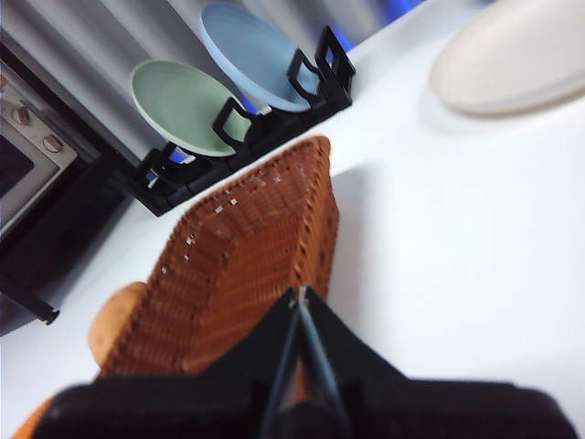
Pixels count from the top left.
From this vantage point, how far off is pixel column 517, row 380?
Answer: About 20.0 cm from the camera.
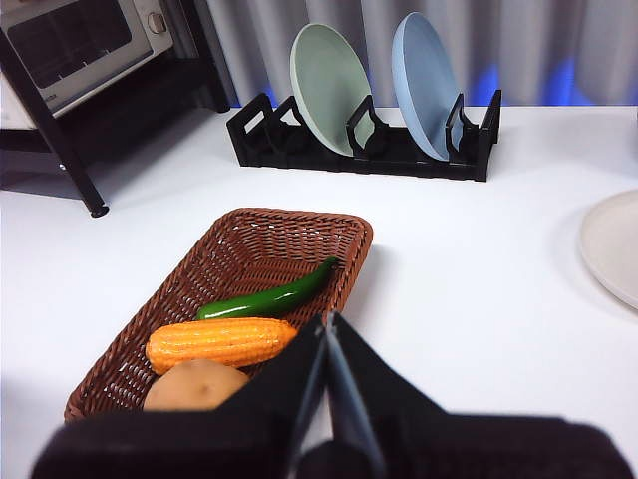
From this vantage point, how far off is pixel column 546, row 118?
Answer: About 71.7 cm from the camera.
